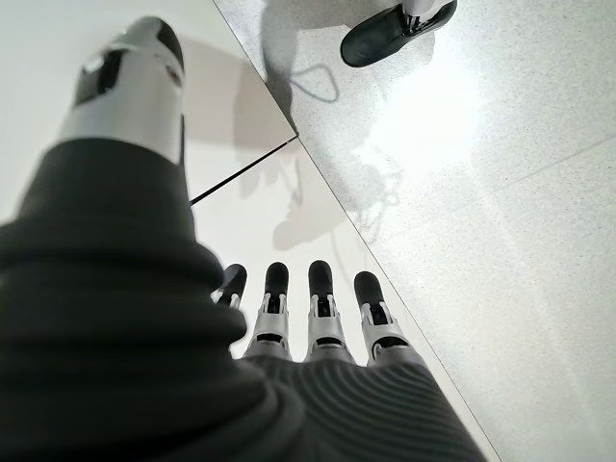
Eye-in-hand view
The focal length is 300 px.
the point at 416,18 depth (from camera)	49.0 centimeters.
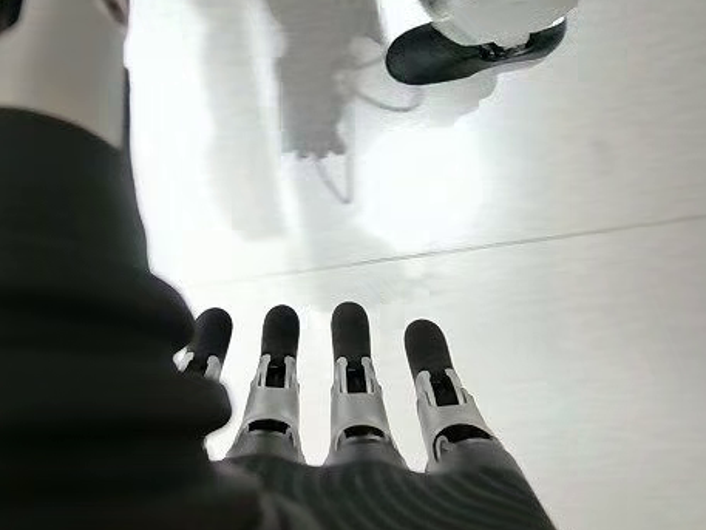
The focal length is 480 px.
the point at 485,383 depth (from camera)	66.5 centimeters.
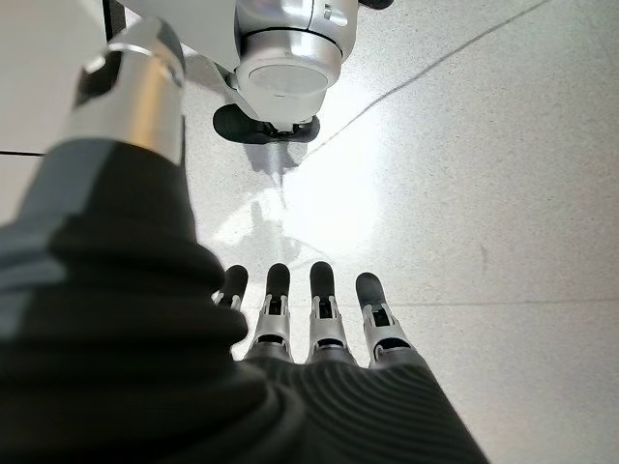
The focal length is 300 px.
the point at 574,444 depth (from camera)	60.6 centimeters.
